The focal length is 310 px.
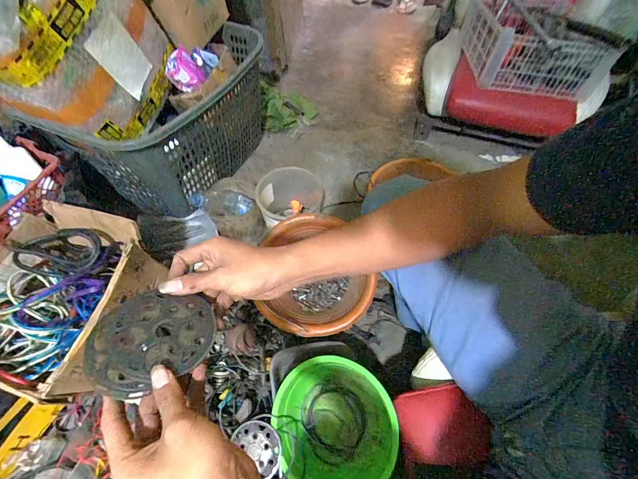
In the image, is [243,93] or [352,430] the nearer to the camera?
[352,430]

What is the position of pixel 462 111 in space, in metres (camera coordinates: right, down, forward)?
(0.476, -0.424, 1.038)

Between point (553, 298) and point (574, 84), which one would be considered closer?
point (553, 298)

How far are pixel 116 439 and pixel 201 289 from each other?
0.142 metres

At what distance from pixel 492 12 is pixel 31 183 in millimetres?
1508

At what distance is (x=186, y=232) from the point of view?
2.842ft

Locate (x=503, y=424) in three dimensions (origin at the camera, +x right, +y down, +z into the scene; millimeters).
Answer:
(243, 245, 411)

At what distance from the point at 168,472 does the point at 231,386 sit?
16.97 inches

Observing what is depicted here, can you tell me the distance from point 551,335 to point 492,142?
91.4 cm

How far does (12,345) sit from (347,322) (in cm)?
59.5

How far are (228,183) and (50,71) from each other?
416 mm

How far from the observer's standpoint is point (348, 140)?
1136 mm

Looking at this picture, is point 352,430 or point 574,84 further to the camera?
point 574,84

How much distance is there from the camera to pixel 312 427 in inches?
24.38

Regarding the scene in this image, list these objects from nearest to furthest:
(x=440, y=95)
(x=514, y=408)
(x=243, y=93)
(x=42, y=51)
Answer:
(x=514, y=408) → (x=42, y=51) → (x=243, y=93) → (x=440, y=95)

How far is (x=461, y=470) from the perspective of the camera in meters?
0.418

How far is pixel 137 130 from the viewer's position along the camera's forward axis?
722 millimetres

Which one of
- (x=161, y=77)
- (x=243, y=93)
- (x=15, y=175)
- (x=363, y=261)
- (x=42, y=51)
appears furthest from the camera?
(x=243, y=93)

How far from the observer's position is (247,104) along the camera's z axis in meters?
0.923

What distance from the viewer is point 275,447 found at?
21.86 inches

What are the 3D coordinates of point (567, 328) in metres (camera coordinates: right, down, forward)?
(0.313, 0.112, 0.395)

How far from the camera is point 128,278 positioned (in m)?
0.544

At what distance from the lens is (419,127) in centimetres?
115.1
